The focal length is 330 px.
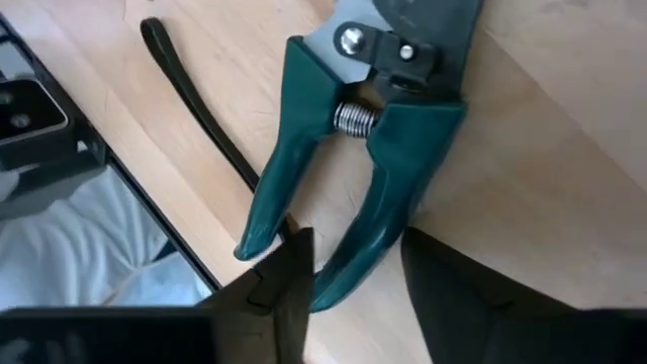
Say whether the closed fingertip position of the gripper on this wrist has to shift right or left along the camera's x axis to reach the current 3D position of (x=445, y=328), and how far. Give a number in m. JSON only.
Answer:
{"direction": "right", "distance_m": 0.018}

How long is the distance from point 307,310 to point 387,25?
77mm

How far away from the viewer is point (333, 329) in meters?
0.154

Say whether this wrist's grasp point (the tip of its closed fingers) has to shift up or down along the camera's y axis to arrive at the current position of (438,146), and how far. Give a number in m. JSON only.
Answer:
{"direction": "up", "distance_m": 0.027}

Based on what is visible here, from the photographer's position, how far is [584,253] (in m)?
0.081

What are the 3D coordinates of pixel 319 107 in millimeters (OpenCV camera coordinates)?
(-1, -20, 87)

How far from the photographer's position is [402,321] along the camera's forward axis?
127 mm

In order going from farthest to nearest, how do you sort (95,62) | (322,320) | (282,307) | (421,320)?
(95,62)
(322,320)
(421,320)
(282,307)

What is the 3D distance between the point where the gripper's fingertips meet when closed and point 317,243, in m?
0.030

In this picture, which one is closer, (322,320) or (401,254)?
(401,254)

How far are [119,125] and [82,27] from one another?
0.179ft

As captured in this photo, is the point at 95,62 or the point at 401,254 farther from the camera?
the point at 95,62

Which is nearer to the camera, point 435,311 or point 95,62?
point 435,311

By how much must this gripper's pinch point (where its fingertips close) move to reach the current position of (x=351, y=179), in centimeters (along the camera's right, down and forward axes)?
(-0.1, -2.0, 0.5)

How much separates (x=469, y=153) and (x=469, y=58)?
0.024 metres

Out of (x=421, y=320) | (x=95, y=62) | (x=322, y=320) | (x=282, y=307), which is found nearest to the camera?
(x=282, y=307)

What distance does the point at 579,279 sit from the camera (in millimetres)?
85

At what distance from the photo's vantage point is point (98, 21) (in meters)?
0.167

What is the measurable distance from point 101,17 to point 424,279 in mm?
192

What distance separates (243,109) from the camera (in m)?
0.131

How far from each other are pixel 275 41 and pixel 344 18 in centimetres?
3.7

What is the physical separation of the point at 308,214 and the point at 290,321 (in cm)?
6.5

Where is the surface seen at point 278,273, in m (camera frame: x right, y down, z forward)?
(-0.010, 0.020, 0.072)

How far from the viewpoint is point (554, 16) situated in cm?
6.8

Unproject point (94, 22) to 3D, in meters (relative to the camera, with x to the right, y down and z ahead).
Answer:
(-0.120, -0.084, 0.170)

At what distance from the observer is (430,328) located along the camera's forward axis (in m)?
0.084

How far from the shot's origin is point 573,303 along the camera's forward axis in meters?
0.088
